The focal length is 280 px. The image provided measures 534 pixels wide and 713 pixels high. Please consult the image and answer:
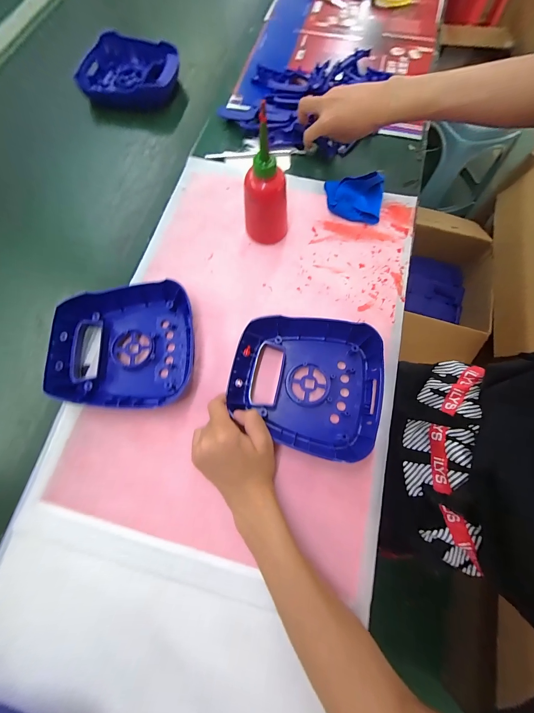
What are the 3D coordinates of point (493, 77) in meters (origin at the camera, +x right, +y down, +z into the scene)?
(0.265, -0.326, 0.326)

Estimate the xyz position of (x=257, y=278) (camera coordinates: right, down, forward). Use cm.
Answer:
(-1.4, -11.8, 42.2)

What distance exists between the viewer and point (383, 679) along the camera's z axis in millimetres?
235

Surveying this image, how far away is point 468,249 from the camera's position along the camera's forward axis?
1.028 m

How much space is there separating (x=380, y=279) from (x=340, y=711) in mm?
459

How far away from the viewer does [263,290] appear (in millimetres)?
416

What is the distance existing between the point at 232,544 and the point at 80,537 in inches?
6.88

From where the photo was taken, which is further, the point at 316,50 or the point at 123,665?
the point at 316,50

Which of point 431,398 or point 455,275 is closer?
point 431,398

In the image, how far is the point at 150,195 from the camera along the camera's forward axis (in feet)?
1.608

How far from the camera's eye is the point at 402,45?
24.15 inches

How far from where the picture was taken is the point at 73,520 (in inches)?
12.66

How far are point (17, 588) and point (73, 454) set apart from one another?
0.139 meters

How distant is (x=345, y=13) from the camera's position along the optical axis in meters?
0.654

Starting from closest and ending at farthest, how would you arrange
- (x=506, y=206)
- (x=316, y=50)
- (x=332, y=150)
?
(x=332, y=150) < (x=316, y=50) < (x=506, y=206)

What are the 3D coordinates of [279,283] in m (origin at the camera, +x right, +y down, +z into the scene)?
(0.018, -0.109, 0.419)

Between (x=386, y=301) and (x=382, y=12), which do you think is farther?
(x=382, y=12)

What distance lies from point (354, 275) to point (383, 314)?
7.7 centimetres

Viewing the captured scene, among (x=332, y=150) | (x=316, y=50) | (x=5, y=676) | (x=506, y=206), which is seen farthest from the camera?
(x=506, y=206)

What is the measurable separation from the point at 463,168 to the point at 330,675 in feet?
5.517

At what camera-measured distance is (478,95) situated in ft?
1.108

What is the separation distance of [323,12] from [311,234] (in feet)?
2.154

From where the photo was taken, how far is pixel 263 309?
0.403 m
